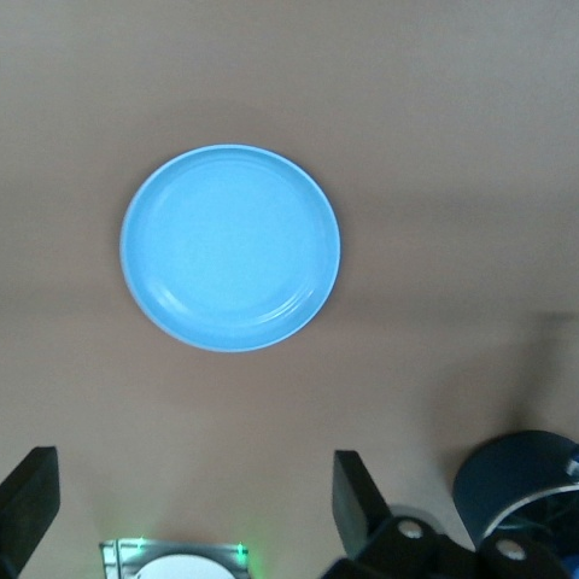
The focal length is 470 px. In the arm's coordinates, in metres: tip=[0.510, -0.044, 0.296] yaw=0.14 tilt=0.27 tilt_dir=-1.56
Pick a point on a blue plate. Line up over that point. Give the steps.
Blue plate: pixel (232, 241)
Where the gripper would land: (226, 236)
Offset right in the picture ≈ 0.005 m
Offset up in the picture ≈ -0.005 m
Picture right, in the arm's axes = (cos(yaw), sin(yaw)) = (cos(0.14), sin(0.14)) = (0.990, 0.140)
Picture up, in the arm's axes = (-sin(yaw), cos(yaw)) = (-0.140, 0.990)
Move = offset right · picture right + offset up · picture up = 0.005 · (0.990, 0.140) + (-0.005) · (-0.140, 0.990) = (0.006, -0.004) m
Target = tip + move = (0.510, -0.044) + (0.006, -0.004) = (0.516, -0.048) m
Distance to move = √(0.006² + (-0.004)²) = 0.007 m
Lined up before moving (within 0.02 m)? 0.007 < 0.02, so yes
